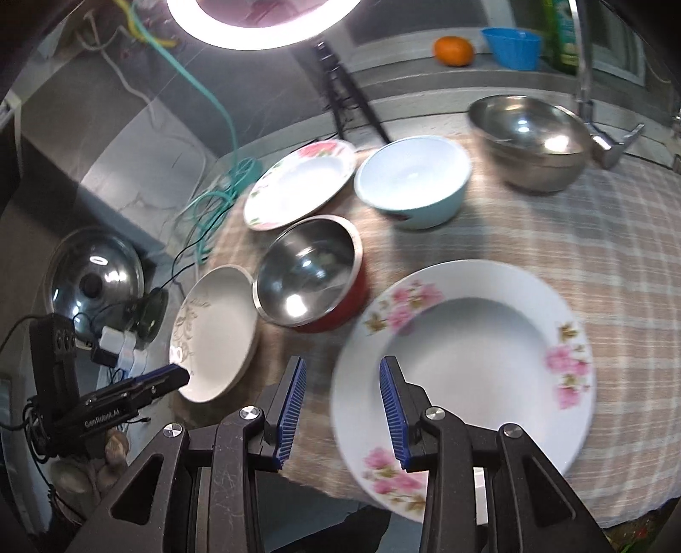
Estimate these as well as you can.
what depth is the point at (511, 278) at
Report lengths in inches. 6.9
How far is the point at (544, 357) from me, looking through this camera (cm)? 15.0
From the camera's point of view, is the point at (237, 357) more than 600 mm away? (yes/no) No
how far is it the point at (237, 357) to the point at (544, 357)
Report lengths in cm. 31.3
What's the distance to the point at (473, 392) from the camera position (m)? 0.173
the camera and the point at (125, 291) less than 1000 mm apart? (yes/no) Yes
